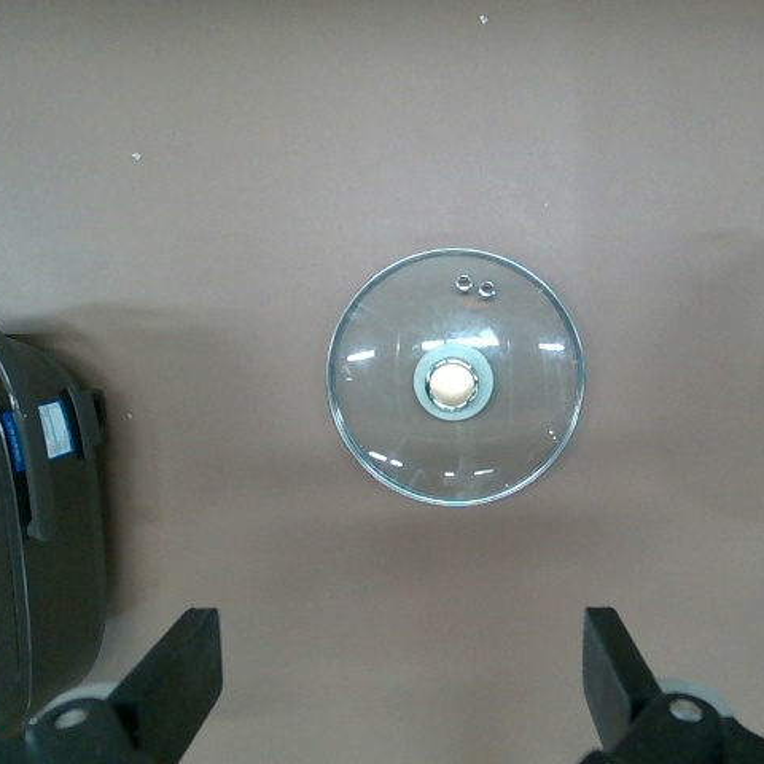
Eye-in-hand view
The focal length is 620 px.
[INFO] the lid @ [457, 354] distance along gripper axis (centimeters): 38.0
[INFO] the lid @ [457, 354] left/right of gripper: right
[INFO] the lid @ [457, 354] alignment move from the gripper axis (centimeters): 2.3 to the right, 5.9 up
